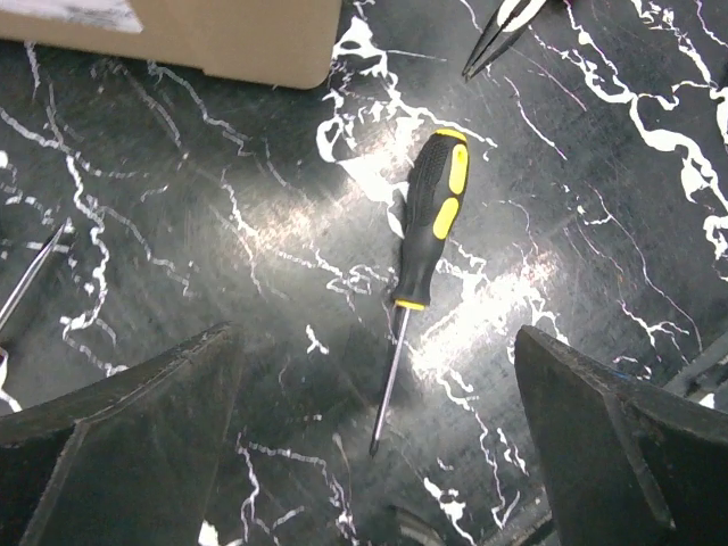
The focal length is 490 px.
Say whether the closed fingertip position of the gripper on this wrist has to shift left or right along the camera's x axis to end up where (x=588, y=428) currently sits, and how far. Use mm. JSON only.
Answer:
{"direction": "right", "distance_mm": 40}

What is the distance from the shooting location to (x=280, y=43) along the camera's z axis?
19.0cm

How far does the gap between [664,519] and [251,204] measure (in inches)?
8.10

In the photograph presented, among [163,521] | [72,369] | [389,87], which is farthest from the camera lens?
[389,87]

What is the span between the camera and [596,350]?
0.251 m

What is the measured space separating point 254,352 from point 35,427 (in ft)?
0.529

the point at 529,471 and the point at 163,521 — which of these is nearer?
the point at 163,521

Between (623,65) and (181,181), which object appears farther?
(623,65)

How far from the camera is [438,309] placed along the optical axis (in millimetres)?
244

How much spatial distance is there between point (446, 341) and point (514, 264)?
0.053m

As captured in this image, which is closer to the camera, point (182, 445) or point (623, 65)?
point (182, 445)

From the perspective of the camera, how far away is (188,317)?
0.231 metres

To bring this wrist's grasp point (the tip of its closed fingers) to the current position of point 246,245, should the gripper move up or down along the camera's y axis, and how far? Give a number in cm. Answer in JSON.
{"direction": "up", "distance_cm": 3.2}

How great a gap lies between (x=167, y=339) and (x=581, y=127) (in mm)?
234

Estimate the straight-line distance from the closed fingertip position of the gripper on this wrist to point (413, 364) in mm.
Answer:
98

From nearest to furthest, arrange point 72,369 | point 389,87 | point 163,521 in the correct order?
point 163,521 < point 72,369 < point 389,87

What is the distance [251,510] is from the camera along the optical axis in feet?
0.754

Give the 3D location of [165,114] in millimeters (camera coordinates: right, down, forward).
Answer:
(-93, -75, 235)

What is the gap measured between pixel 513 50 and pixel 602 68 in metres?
0.051

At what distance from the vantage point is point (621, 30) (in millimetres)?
262

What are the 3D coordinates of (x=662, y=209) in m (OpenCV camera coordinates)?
(0.163, -0.034, 0.259)

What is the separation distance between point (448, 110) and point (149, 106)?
145mm

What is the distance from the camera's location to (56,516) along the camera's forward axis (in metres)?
0.066

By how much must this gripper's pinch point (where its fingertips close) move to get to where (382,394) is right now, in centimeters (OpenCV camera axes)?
(0.5, 4.0, 8.9)

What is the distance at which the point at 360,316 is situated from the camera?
239mm

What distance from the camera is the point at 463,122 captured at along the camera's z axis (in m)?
0.250

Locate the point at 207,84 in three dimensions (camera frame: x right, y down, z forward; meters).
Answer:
(-0.074, -0.090, 0.237)
